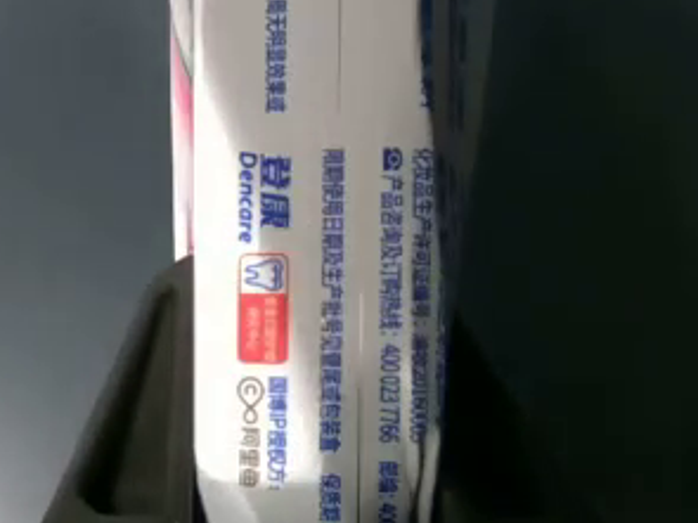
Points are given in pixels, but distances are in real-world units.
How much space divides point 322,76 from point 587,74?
16.7 cm

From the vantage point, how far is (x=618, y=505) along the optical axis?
0.174m

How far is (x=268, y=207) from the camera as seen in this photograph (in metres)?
0.075

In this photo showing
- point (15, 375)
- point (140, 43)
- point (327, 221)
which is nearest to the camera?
point (327, 221)

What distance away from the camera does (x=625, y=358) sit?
190mm

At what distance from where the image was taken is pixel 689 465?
0.183m

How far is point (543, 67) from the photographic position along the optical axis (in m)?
0.223

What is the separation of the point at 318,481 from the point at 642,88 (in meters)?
0.179

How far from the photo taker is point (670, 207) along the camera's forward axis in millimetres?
212

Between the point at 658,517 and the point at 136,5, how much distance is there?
0.593ft

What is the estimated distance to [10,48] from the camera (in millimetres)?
197

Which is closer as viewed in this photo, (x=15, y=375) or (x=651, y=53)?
(x=15, y=375)

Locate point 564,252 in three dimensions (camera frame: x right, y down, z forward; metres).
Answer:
(0.050, -0.002, 0.198)

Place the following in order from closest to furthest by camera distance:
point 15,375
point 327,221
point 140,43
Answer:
point 327,221 < point 15,375 < point 140,43

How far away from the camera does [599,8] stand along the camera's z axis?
23.7 cm

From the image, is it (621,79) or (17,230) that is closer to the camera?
(17,230)

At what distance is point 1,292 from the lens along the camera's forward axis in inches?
6.55

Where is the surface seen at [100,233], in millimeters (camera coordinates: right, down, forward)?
(-59, -7, 179)

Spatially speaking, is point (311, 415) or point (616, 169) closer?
point (311, 415)

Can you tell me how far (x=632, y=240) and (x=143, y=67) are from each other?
13.2cm

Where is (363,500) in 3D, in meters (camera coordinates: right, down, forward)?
(0.001, 0.025, 0.082)

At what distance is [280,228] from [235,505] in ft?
0.100

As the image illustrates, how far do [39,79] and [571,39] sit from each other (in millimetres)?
144
